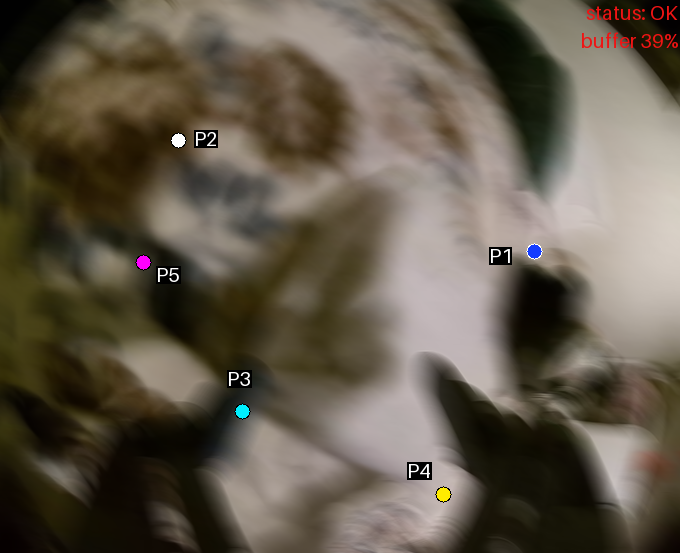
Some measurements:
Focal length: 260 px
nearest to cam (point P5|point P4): point P5
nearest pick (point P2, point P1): point P2
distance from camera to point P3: 0.083 metres
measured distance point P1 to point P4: 0.907 metres
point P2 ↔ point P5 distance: 0.081 metres
